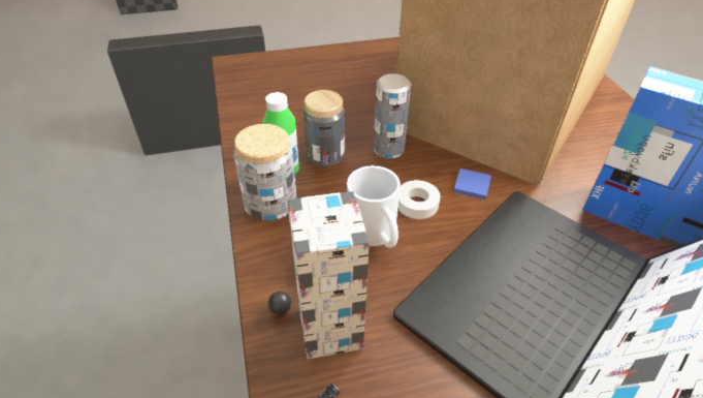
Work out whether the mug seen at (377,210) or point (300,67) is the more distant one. My answer is point (300,67).
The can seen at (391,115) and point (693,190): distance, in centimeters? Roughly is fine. 42 centimetres or so.
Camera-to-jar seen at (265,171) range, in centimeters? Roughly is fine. 66 centimetres.
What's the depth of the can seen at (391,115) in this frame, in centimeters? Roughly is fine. Roughly 77 centimetres from the viewpoint.
